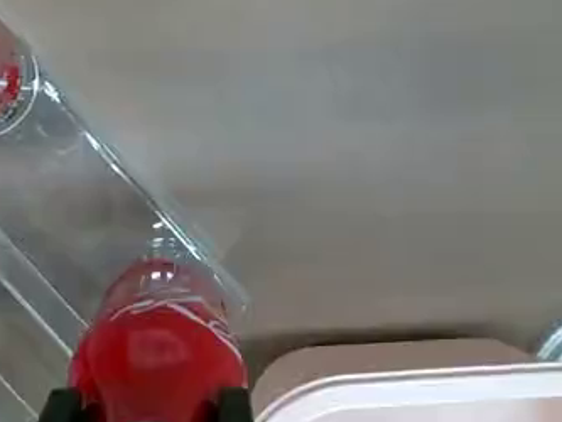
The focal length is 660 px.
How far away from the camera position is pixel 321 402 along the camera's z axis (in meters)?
0.309

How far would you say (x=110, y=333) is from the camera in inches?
6.56

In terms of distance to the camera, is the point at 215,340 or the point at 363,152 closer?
the point at 215,340

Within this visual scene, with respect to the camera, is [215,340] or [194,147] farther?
[194,147]

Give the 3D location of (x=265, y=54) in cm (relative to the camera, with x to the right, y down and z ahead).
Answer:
(-1.1, -10.4, 43.4)

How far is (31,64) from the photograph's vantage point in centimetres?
26.8

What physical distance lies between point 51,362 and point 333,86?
0.266 metres

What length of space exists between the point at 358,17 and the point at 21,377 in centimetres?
33.2

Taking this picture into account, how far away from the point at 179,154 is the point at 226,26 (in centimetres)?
9.1

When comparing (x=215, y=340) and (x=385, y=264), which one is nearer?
(x=215, y=340)

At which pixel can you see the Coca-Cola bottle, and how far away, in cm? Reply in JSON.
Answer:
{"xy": [157, 362], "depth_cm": 15.5}

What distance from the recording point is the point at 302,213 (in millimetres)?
447

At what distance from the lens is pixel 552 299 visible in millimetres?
476

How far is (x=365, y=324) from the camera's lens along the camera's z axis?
0.460 m

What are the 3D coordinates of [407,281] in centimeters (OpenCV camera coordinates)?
(8.4, 4.7, 46.1)

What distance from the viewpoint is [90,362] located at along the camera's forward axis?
0.518ft

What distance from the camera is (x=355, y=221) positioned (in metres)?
0.452

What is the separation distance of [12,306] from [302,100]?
0.240 meters
